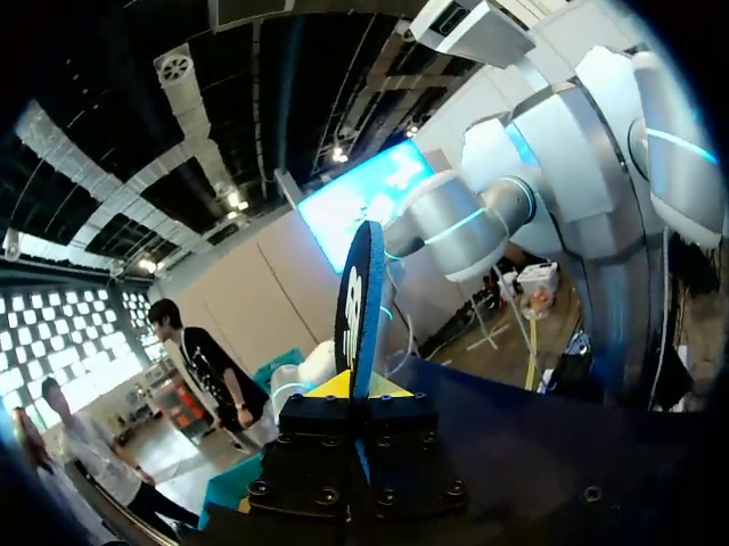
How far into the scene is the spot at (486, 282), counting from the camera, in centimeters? 255.8 centimeters
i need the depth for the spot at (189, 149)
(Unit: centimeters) 338.2 centimeters
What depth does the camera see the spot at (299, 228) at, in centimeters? 212.5 centimeters
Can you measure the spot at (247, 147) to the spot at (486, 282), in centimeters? 569.2 centimeters
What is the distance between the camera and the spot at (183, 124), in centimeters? 272.7 centimeters
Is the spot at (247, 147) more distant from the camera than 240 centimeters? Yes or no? yes
